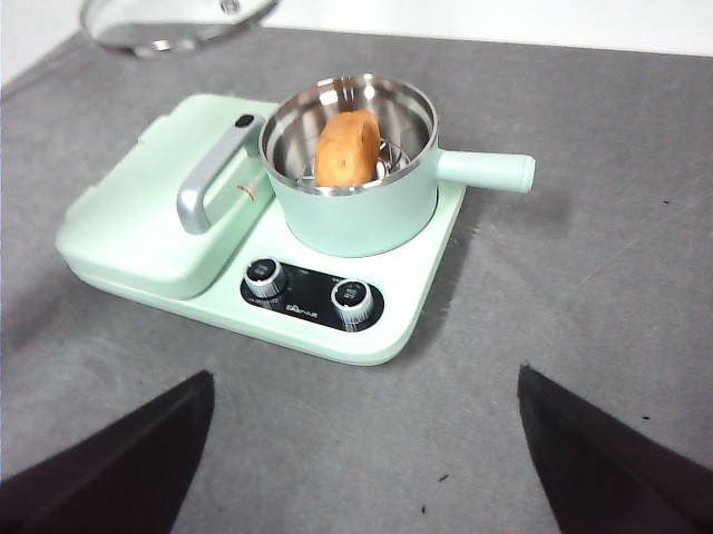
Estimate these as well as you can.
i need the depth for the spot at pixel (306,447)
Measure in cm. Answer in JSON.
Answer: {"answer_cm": 40.9}
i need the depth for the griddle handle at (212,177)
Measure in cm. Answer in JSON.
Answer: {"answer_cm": 44.6}
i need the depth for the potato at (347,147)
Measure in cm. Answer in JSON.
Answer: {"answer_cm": 42.3}
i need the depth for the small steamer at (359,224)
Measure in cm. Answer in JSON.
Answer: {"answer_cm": 41.8}
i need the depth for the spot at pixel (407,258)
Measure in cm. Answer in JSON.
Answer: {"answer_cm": 44.6}
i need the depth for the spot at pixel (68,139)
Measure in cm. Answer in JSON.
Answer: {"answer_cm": 73.2}
